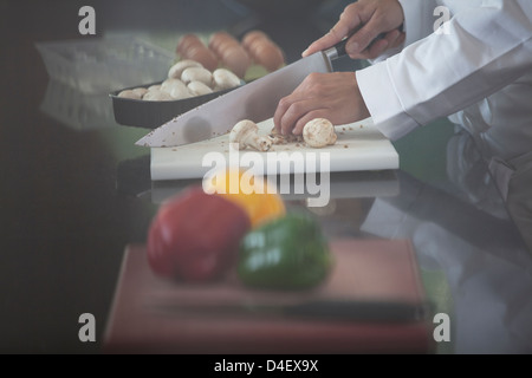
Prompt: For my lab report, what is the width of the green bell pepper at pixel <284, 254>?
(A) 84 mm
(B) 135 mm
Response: (A) 84 mm

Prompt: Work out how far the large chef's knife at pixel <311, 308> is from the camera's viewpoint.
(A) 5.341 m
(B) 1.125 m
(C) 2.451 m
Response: (B) 1.125 m

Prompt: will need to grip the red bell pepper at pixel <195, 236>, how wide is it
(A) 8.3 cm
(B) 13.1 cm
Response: (A) 8.3 cm

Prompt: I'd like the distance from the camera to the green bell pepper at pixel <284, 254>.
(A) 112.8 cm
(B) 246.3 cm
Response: (A) 112.8 cm

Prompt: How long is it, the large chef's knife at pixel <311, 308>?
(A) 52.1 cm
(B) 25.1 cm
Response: (B) 25.1 cm

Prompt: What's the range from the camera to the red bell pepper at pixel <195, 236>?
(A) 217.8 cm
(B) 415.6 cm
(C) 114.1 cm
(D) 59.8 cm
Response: (C) 114.1 cm

